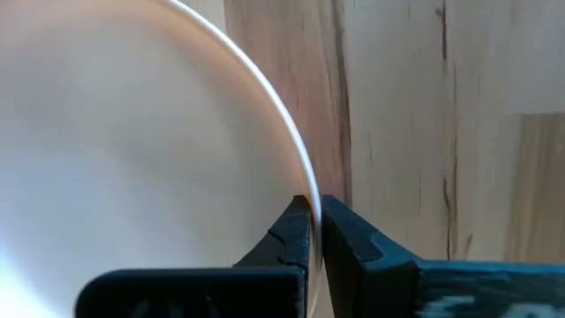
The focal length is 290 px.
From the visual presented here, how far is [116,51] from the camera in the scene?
4.28 inches

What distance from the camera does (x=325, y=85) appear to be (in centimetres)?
10.5

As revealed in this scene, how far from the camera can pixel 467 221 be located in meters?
0.107

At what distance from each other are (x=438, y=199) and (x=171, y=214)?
10.7cm

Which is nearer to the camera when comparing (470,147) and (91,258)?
(470,147)

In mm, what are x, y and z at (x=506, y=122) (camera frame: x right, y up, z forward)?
(75, 13, 97)

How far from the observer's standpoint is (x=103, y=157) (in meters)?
0.118

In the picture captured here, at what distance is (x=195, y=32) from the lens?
0.105 metres

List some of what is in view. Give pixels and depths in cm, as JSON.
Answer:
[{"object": "peach plate", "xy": [132, 151], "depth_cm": 11.6}]

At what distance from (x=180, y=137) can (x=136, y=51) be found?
0.036m

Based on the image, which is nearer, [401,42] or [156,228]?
[401,42]

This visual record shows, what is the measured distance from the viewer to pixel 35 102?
11.5cm

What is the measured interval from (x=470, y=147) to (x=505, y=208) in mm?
26

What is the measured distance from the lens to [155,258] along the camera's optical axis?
0.125 metres

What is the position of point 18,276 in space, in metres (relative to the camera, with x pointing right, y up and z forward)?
(-0.124, -0.053, 0.130)

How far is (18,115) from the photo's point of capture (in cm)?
11.6

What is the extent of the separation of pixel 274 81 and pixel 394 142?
1.97 inches
